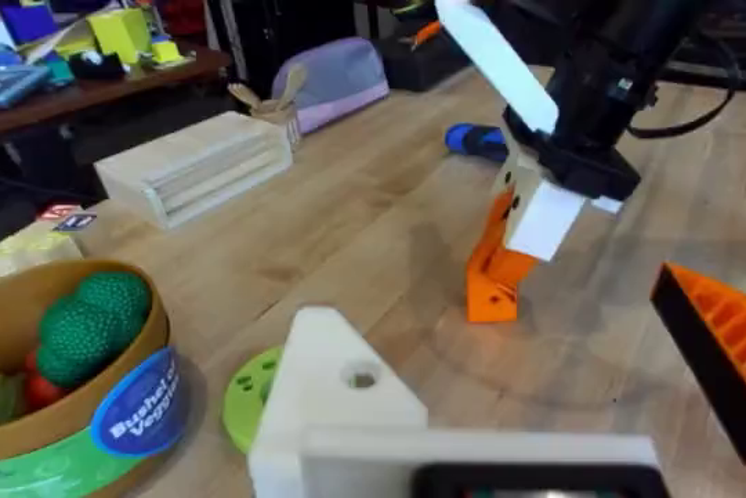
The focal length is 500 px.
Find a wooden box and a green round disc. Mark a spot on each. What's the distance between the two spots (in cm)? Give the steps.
Wooden box: at (177, 174), depth ≈ 55.1 cm
Green round disc: at (249, 389), depth ≈ 34.6 cm
Offset across the image ≈ 23.4 cm
Depth offset = 55.1 − 34.6 = 20.5 cm
Total distance = √(offset across the image² + depth offset²) = √(23.4² + 20.5²) = 31.1 cm
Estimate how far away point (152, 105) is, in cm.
236.4
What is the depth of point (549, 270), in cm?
46.0
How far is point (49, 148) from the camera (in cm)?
129.6
